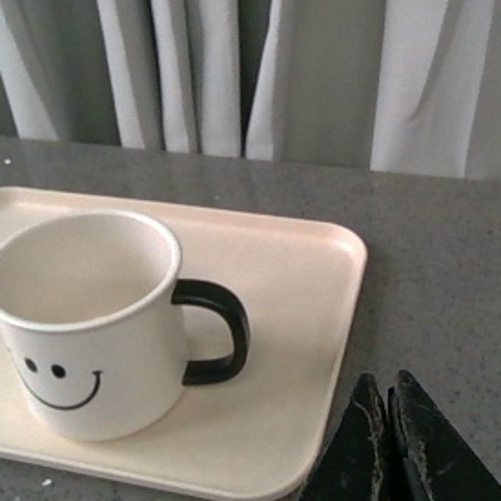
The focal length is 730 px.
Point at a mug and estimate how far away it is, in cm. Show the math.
Pixel: (84, 294)
Opposite edges: (65, 216), (164, 413)
Apparent size = sqrt((164 - 65)**2 + (413 - 216)**2) = 220 px
True size ~ 11.4 cm
Distance from the camera = focal length * true size / apparent size = 730 * 11.4 / 220 = 37.8 cm
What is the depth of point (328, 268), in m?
0.49
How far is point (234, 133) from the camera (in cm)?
59.8
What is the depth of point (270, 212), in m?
0.55
